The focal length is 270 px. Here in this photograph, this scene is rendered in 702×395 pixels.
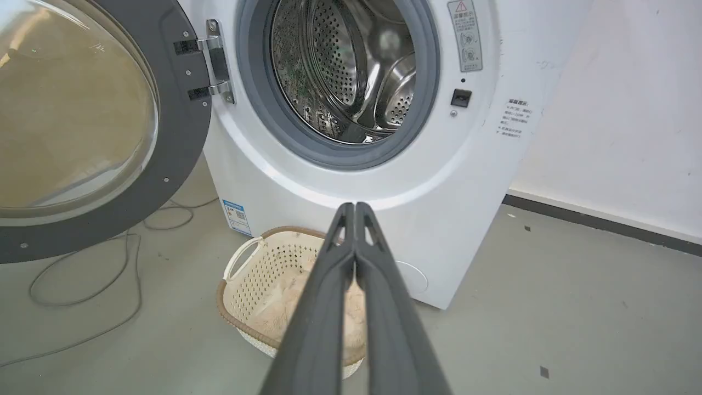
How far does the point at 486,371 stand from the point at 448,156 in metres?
0.45

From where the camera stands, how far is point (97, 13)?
0.31m

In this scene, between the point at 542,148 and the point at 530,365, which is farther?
the point at 542,148

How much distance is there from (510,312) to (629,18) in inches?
28.76

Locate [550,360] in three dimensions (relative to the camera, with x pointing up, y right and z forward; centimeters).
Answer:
(-34.5, 41.9, 54.6)

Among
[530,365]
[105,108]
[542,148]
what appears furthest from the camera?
[542,148]

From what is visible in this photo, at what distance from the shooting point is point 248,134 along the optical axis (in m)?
0.54

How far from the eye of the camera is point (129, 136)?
35.5 centimetres

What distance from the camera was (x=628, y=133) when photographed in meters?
0.68

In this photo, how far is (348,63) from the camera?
759 mm

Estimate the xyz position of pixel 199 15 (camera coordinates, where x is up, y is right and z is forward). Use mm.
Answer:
(297, -248, 426)

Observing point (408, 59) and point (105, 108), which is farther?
point (408, 59)

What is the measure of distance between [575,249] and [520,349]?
42.1 cm

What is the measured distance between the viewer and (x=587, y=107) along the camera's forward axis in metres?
0.69

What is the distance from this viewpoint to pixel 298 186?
0.57m

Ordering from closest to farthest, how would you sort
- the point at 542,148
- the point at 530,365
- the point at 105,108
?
the point at 105,108
the point at 530,365
the point at 542,148

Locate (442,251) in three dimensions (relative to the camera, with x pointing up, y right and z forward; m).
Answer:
(-0.102, 0.169, 0.500)

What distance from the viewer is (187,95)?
43.7 cm

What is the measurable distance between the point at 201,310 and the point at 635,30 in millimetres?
1187

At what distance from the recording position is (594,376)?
521 mm

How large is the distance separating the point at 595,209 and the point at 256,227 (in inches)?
39.92

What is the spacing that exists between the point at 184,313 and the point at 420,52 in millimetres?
697

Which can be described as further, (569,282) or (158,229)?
(158,229)
